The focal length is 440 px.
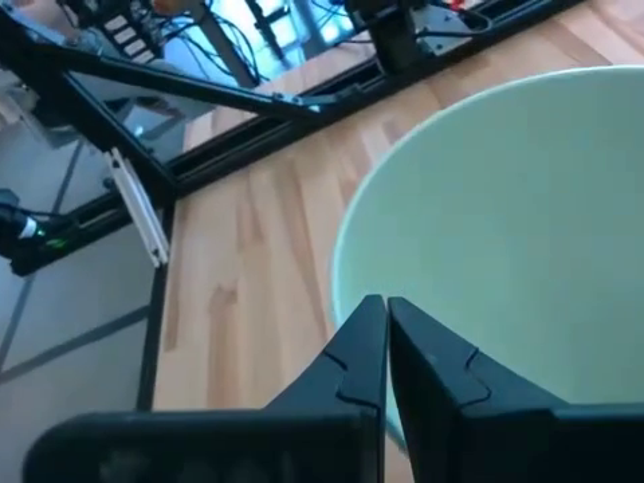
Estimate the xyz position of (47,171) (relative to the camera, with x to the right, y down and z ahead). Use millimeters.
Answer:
(-1923, -496, 3200)

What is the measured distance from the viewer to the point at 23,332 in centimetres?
211.9

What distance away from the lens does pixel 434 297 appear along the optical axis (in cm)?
15.6

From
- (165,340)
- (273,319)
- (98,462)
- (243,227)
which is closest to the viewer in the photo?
(98,462)

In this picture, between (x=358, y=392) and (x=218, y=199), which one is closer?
(x=358, y=392)

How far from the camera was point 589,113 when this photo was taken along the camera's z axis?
14.8 centimetres

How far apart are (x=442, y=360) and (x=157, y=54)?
5.783 feet

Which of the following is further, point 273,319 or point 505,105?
point 273,319

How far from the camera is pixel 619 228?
155 mm

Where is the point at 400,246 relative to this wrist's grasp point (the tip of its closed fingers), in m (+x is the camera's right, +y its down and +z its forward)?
(0.009, -0.017, 0.042)

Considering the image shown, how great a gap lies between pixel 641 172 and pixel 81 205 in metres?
0.735

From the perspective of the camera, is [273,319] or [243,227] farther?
[243,227]

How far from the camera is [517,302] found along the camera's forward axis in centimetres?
16.6

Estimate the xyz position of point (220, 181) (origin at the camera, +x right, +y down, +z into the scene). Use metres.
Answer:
(-0.135, -0.080, 0.599)

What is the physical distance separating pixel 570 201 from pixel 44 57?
512 millimetres

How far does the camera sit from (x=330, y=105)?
55.1 centimetres

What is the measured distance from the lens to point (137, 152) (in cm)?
55.6

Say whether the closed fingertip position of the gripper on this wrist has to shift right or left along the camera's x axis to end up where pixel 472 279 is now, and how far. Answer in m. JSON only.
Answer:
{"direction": "right", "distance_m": 0.039}

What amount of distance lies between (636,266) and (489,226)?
0.185ft

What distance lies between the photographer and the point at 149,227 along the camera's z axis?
54.9 cm

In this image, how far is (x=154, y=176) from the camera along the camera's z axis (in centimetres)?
57.9

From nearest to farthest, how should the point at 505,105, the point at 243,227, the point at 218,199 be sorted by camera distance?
1. the point at 505,105
2. the point at 243,227
3. the point at 218,199

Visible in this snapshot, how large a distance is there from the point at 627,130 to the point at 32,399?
217.5cm

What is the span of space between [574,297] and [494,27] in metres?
0.451

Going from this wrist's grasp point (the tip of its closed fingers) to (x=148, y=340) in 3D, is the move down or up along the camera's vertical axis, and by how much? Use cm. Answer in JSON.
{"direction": "down", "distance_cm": 8.7}

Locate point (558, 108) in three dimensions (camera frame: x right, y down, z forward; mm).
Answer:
(85, -48, 150)

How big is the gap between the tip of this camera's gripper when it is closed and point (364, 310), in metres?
0.017
